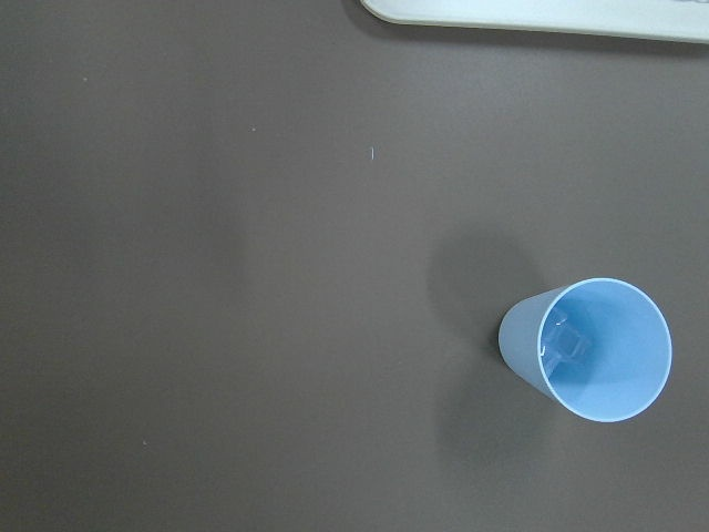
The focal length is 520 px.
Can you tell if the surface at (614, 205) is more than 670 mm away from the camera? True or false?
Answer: False.
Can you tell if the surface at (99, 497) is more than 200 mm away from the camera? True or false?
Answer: True.
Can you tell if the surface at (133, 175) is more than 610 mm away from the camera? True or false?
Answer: False.
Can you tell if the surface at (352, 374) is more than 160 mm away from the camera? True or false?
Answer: True.
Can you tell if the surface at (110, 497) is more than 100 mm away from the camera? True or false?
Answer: True.
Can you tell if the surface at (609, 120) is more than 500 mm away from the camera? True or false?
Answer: False.
